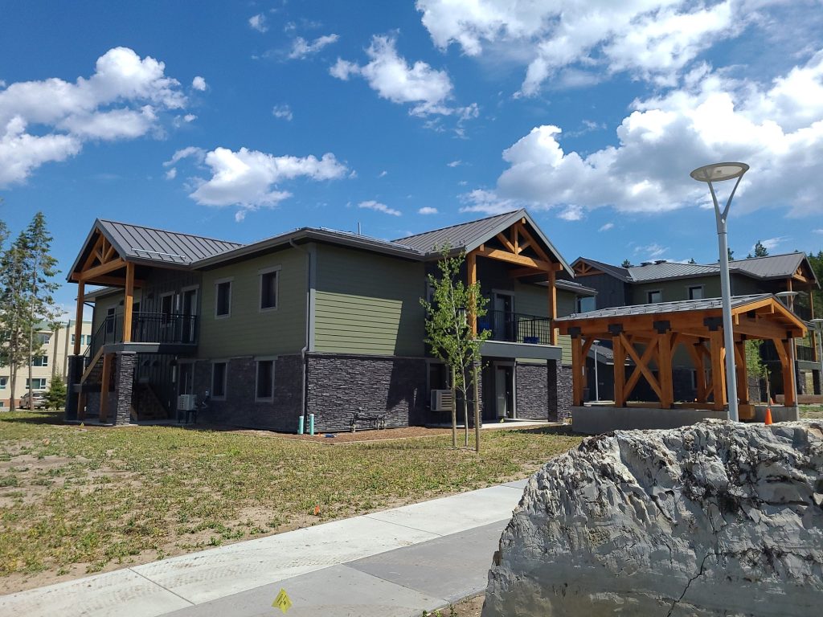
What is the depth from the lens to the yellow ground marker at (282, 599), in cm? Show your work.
Edge pixels: (285, 589), (274, 608)
True span across the view ~ 15.5 cm
Apparent span = sqrt((285 - 274)**2 + (608 - 589)**2) = 22 px
Focal length ~ 610 px
Distance from the camera = focal length * true span / apparent span = 610 * 15.5 / 22 = 429.8 cm
